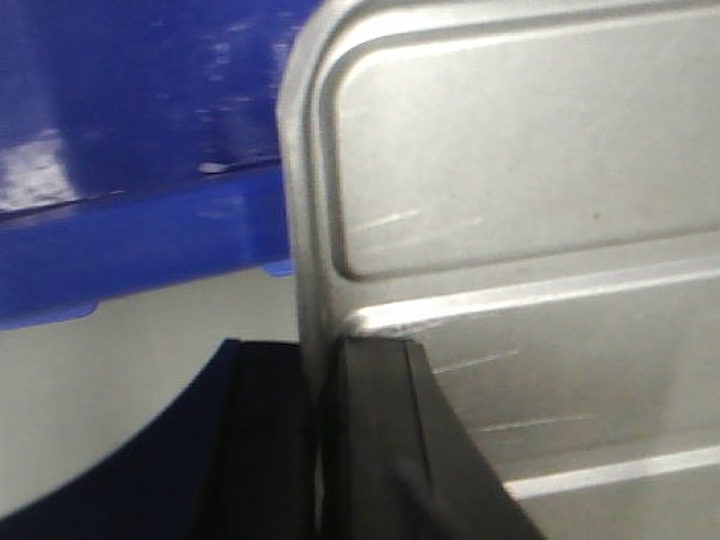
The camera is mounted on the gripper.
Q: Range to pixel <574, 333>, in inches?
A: 5.2
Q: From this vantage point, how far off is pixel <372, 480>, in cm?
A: 7.8
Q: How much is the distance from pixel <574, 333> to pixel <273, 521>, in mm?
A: 75
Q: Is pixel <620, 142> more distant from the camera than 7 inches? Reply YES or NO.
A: NO
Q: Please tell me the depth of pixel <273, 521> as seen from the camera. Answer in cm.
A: 7.3
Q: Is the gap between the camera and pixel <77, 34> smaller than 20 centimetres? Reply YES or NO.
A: NO
